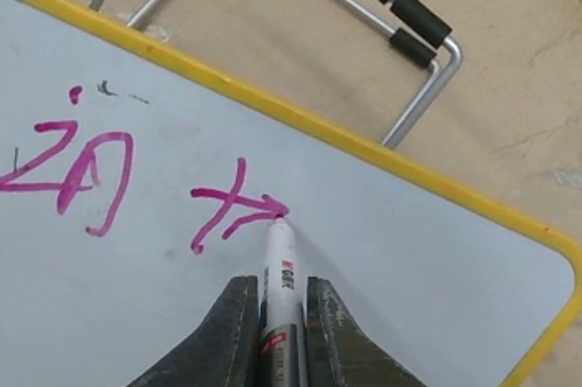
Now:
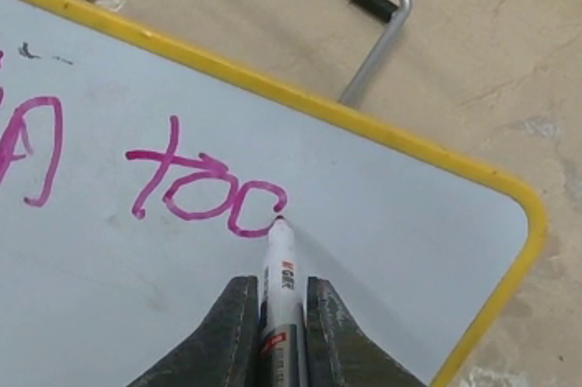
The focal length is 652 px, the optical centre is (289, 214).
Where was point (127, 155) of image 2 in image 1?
[192, 193]
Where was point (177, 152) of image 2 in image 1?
[241, 192]
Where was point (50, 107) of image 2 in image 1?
[121, 143]
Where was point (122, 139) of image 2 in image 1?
[189, 177]
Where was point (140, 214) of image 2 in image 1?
[198, 250]
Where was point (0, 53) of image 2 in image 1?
[79, 89]
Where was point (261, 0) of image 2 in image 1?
[303, 40]
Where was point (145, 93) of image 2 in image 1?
[216, 134]
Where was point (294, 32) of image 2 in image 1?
[334, 72]
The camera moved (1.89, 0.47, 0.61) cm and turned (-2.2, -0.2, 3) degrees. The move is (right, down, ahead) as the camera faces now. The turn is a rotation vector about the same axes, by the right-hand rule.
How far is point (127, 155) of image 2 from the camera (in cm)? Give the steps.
In image 1: (192, 193)
Lens distortion: small
Without the rotation = (192, 193) rotated by (2.2, 0.2, -3) degrees = (193, 173)
Shift in x = 193 - 127 = 66 px
Pixels from centre = 193 - 289 = -96 px
Depth = (focal length · move right - pixels from centre · move ahead) / shift = (652 · 1.89 - (-96) · 0.61) / 66 = (1232.28 - (-58.56)) / 66 = 1290.84 / 66 = 19.6 cm
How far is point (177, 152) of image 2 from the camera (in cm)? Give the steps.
In image 1: (241, 192)
Lens distortion: small
Without the rotation = (241, 192) rotated by (2.2, 0.2, -3) degrees = (241, 169)
Shift in x = 241 - 177 = 64 px
Pixels from centre = 241 - 289 = -48 px
Depth = (focal length · move right - pixels from centre · move ahead) / shift = (652 · 1.89 - (-48) · 0.61) / 64 = (1232.28 - (-29.28)) / 64 = 1261.56 / 64 = 19.7 cm
